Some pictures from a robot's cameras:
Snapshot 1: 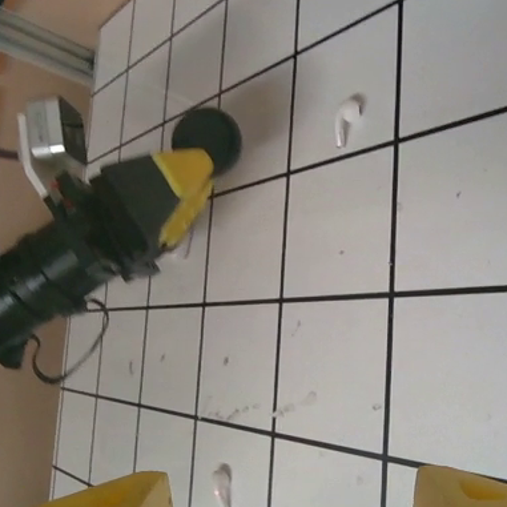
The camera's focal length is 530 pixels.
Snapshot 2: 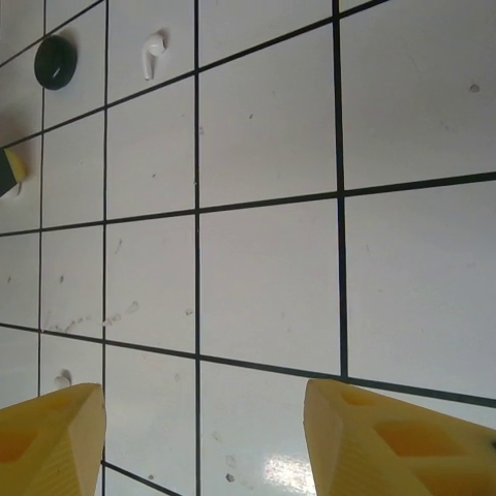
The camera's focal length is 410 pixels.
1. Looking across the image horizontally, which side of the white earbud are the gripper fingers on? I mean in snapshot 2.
right
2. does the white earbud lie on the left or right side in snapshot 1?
right
